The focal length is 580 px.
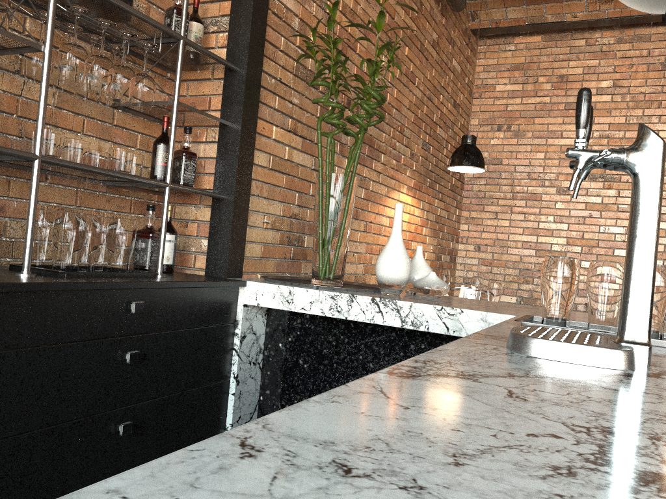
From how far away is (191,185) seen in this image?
2527 millimetres

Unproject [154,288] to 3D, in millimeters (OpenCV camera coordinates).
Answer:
(-629, 139, 2031)

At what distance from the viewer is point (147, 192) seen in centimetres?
262

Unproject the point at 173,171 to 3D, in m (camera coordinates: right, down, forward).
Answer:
(-0.69, -0.34, 2.52)

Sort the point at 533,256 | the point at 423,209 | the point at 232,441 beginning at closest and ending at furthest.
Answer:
the point at 232,441 < the point at 423,209 < the point at 533,256

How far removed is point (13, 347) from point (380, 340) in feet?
4.49

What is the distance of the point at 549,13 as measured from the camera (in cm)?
556

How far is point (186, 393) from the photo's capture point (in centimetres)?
224

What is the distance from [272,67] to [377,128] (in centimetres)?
139

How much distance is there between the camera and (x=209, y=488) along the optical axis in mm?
372

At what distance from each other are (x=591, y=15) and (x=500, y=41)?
988 mm

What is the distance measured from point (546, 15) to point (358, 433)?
600 cm

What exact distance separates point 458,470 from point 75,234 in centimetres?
174

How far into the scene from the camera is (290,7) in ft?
9.27

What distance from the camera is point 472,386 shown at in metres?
0.77

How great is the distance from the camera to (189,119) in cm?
267

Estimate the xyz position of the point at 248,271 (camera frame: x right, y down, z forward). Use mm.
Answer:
(-394, 105, 2698)

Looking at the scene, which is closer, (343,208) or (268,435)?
(268,435)

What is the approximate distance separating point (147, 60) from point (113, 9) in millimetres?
540

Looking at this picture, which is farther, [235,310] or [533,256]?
[533,256]

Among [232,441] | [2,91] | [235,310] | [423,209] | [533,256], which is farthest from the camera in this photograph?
[533,256]

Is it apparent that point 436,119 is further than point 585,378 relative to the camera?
Yes

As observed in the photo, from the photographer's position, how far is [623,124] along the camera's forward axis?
5645 mm
